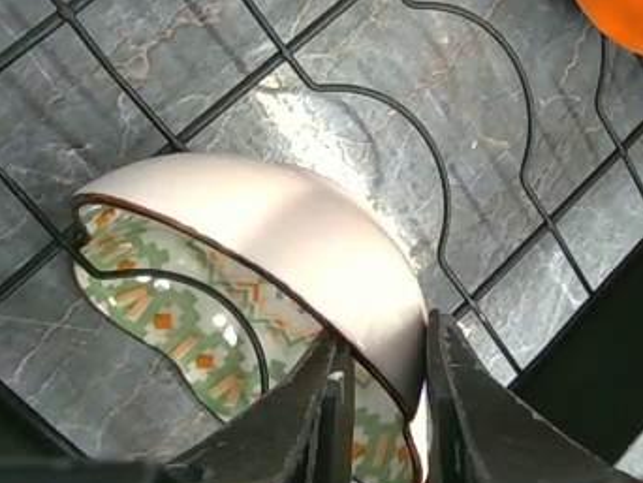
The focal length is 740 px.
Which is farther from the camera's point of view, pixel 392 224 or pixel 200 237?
pixel 392 224

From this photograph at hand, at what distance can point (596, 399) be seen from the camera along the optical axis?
202mm

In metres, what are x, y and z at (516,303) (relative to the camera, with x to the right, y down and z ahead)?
(0.068, 0.022, 0.253)

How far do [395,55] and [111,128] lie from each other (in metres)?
0.085

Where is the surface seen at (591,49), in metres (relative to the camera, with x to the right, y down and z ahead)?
(0.093, -0.066, 0.247)

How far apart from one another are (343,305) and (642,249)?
14.8 cm

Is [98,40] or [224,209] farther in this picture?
[98,40]

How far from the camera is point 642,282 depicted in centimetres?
22.5

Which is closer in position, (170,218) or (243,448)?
(243,448)

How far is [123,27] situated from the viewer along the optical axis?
19.4cm

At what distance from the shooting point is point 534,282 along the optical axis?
0.835 ft

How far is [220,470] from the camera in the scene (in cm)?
7.5

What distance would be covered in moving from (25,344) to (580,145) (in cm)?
18.6

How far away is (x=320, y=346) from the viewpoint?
0.405 feet

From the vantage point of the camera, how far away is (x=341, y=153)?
221 millimetres

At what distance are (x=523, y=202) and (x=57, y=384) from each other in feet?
0.508

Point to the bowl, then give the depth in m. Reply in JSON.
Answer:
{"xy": [294, 249], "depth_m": 0.135}

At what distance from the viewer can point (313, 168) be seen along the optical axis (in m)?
0.219
